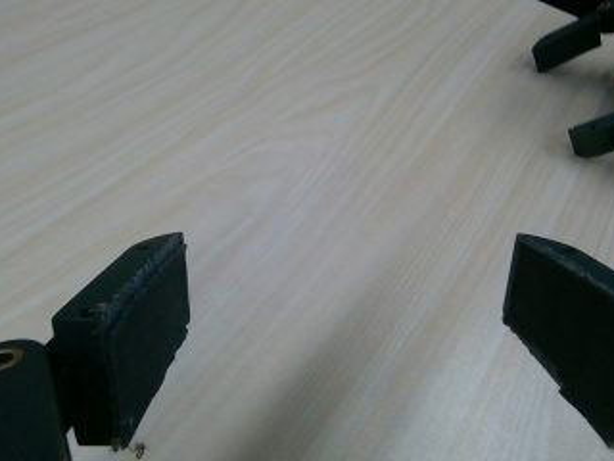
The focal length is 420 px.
1. From the camera, how far is the surface at (503, 177)?
approximately 9.2 inches
2. From the camera, how far is the surface at (271, 85)?
approximately 10.0 inches
3. From the camera, how far is the surface at (400, 300)?
approximately 7.2 inches
4. From the camera, how far is the surface at (154, 415)?
approximately 5.8 inches
5. From the camera, how far is the surface at (428, 340)?
approximately 6.9 inches
6. From the camera, how far is the surface at (386, 68)?
approximately 11.0 inches
7. How far from the camera would you say the surface at (215, 352) is?
approximately 6.4 inches
